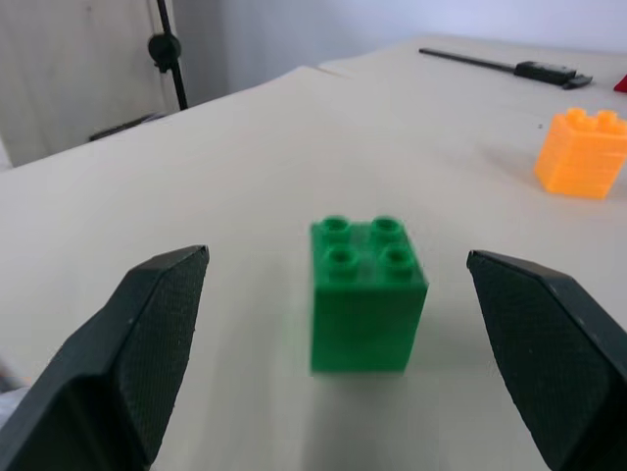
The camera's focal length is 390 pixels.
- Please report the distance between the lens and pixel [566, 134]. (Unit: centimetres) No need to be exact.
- Somewhere near 21 centimetres.
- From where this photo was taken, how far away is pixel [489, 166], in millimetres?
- 246 millimetres.
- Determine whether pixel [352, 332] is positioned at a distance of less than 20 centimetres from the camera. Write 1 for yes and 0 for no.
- 1
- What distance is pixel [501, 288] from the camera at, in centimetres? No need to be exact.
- Somewhere near 9 centimetres.
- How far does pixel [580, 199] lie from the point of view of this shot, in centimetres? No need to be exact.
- Roughly 21 centimetres from the viewpoint.
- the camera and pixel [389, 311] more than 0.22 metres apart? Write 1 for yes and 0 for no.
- 0
